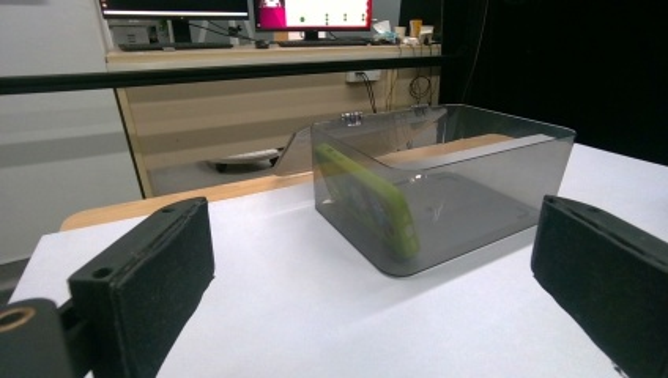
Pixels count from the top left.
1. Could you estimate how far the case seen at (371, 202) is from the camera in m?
The photo places the case seen at (371, 202) at a depth of 0.280 m.
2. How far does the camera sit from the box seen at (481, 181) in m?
The camera is separated from the box seen at (481, 181) by 0.283 m.
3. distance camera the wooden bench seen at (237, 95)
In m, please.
Relative to the camera, the wooden bench seen at (237, 95) sits at a depth of 1.371 m.
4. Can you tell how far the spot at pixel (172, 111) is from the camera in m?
The distance from the camera to the spot at pixel (172, 111) is 1.291 m.
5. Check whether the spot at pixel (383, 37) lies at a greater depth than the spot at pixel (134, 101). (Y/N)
Y
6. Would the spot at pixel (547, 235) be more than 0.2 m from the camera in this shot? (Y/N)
N
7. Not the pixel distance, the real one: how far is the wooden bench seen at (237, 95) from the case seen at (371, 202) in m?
The distance separating the wooden bench seen at (237, 95) and the case seen at (371, 202) is roughly 1.231 m.
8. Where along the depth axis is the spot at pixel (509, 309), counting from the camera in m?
The spot at pixel (509, 309) lies at roughly 0.252 m from the camera.
